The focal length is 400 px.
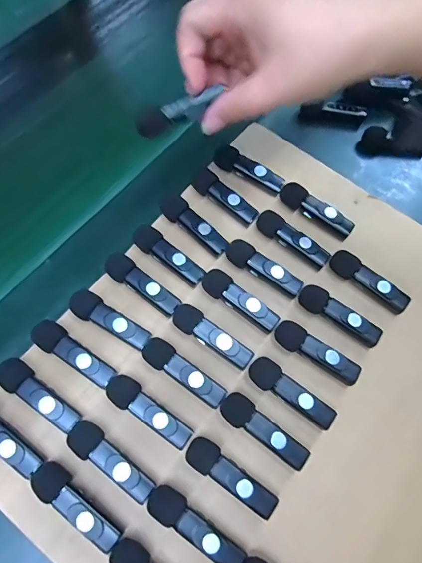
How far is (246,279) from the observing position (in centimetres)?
31.2

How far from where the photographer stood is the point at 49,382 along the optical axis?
275 mm

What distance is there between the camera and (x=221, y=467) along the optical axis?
253 mm

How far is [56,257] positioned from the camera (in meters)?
0.339

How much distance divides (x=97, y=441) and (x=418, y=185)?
0.358 metres

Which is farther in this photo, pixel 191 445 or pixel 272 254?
pixel 272 254

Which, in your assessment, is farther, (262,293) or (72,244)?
(72,244)

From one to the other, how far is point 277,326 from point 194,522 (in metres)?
0.138

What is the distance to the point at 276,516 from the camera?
0.250m

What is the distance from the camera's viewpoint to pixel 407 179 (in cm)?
38.3

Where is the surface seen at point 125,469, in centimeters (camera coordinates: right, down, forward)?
(-5.3, 11.7, 24.8)

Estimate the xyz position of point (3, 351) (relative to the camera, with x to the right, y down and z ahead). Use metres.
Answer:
(-0.158, 0.053, 0.304)

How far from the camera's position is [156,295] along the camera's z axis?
290mm

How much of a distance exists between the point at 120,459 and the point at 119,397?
38 millimetres

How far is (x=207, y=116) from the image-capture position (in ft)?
0.872

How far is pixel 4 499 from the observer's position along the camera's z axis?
9.85 inches

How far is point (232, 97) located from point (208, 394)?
19.5 centimetres

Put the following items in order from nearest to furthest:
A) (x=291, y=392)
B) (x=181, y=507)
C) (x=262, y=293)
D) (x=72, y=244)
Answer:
(x=181, y=507)
(x=291, y=392)
(x=262, y=293)
(x=72, y=244)

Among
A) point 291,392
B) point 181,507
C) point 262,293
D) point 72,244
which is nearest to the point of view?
point 181,507

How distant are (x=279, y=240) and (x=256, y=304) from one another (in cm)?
6.1

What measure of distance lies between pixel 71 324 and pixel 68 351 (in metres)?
0.022

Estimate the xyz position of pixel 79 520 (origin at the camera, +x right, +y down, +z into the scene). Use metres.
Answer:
(-0.077, 0.140, 0.233)
